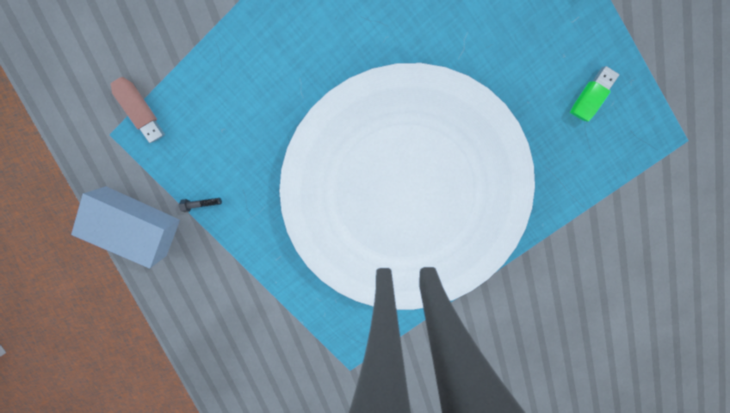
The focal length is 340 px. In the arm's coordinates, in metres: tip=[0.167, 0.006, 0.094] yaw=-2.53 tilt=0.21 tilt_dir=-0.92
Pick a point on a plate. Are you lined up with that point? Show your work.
Plate: at (406, 182)
Spot straight below the gripper: (388, 198)
Offset right in the image: about 0.015 m
Offset up in the image: about 0.013 m
Image right, in the arm's axes = (cos(yaw), sin(yaw)) = (cos(-2.53), sin(-2.53)) = (-0.819, -0.574)
Image up, in the arm's axes = (-sin(yaw), cos(yaw)) = (0.574, -0.819)
Move = offset right * image right + offset up * image up = 0.015 * (-0.819, -0.574) + 0.013 * (0.574, -0.819) = (-0.005, -0.019) m
Target = tip + move = (0.167, 0.006) + (-0.005, -0.019) = (0.162, -0.013) m
Distance to move = sqrt((-0.005)^2 + (-0.019)^2) = 0.01965 m
Lined up (within 0.02 m)? 0.01965 < 0.02, so yes
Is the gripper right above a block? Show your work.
Block: at (125, 226)
Spot straight below the gripper: (388, 198)
Offset right in the image: about -0.199 m
Offset up in the image: about -0.013 m
Image right, in the arm's axes = (cos(yaw), sin(yaw)) = (cos(-2.53), sin(-2.53)) = (-0.819, -0.574)
Image up, in the arm's axes = (-sin(yaw), cos(yaw)) = (0.574, -0.819)
Move = offset right * image right + offset up * image up = -0.199 * (-0.819, -0.574) + (-0.013) * (0.574, -0.819) = (0.156, 0.125) m
Target = tip + move = (0.167, 0.006) + (0.156, 0.125) = (0.323, 0.131) m
Distance to move = sqrt(0.156^2 + 0.125^2) = 0.200 m
Lined up (within 0.02 m)? 0.200 >= 0.02, so no
